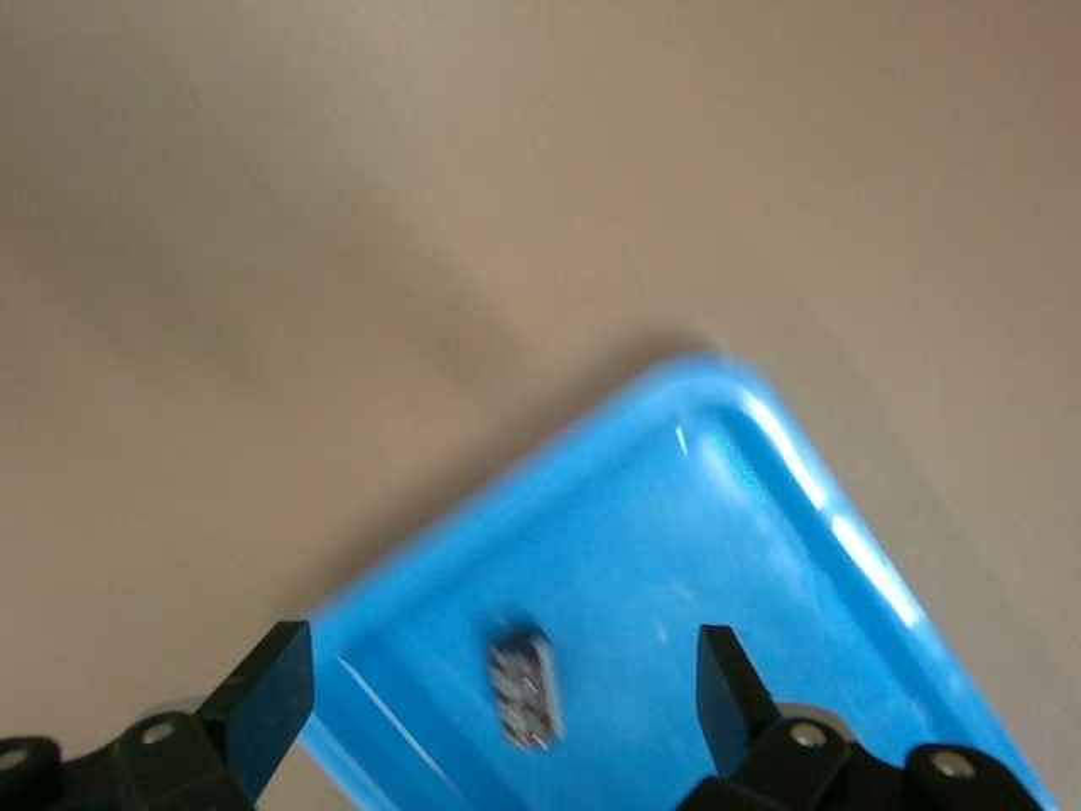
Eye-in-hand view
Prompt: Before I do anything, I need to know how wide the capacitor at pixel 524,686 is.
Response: 3.1 cm

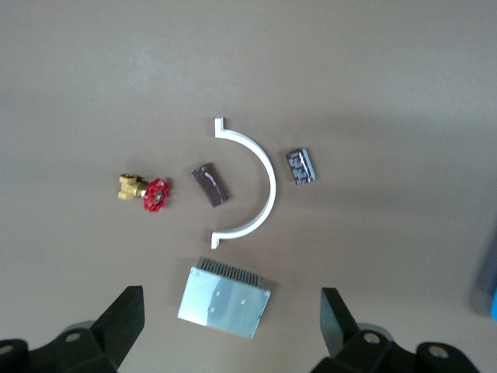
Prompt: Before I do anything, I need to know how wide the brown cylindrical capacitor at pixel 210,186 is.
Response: 2.7 cm

